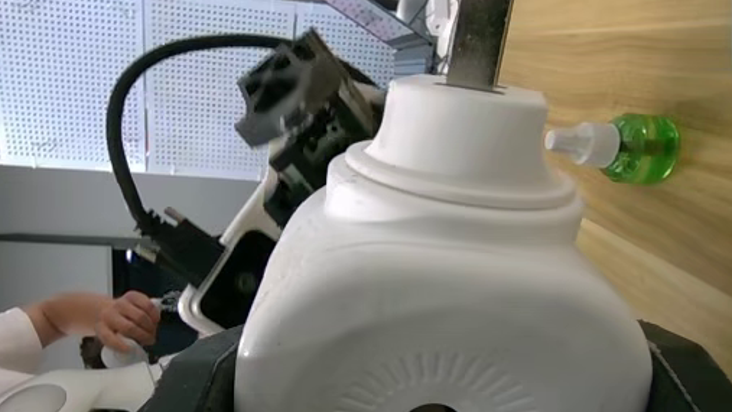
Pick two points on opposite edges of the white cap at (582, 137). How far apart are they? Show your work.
Actual size ≈ 2.5 cm
Edge pixels: (582, 123), (582, 164)
Size in pixels = 164 - 123 = 41 px
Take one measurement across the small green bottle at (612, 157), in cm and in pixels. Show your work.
Actual size ≈ 3.8 cm
Edge pixels: (612, 120), (612, 179)
Size in pixels = 179 - 120 = 59 px
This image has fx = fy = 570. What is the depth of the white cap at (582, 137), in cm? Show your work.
Depth = focal length * actual size / size in pixels = 570 * 2.5 / 41 = 34.8 cm
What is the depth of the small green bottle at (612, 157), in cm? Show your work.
Depth = focal length * actual size / size in pixels = 570 * 3.8 / 59 = 36.7 cm
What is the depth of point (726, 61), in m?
0.33
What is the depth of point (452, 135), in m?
0.07
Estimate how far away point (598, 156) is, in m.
0.35
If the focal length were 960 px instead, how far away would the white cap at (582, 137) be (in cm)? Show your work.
Depth = focal length * actual size / size in pixels = 960 * 2.5 / 41 = 58.5 cm
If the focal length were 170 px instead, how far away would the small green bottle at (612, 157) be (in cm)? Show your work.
Depth = focal length * actual size / size in pixels = 170 * 3.8 / 59 = 10.9 cm
